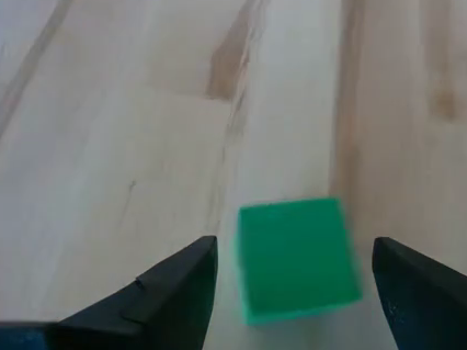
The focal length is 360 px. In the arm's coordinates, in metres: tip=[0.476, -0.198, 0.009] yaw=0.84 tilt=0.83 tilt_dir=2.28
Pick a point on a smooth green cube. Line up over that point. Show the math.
Smooth green cube: at (297, 259)
Spot straight below the gripper: (301, 254)
Error right in the picture ~ -0.003 m
Error up in the picture ~ -0.004 m
Picture right, in the arm's axes = (cos(yaw), sin(yaw)) = (cos(0.84), sin(0.84)) = (0.667, 0.745)
Picture up, in the arm's axes = (-sin(yaw), cos(yaw)) = (-0.745, 0.667)
Move = error right * picture right + error up * picture up = -0.003 * (0.667, 0.745) + (-0.004) * (-0.745, 0.667) = (0.001, -0.005) m
Goal = tip + move = (0.476, -0.198) + (0.001, -0.005) = (0.477, -0.203) m
Length of the move = sqrt(0.001**2 + (-0.005)**2) = 0.005 m
Lined up already (within 0.02 m)? 0.005 < 0.02, so yes
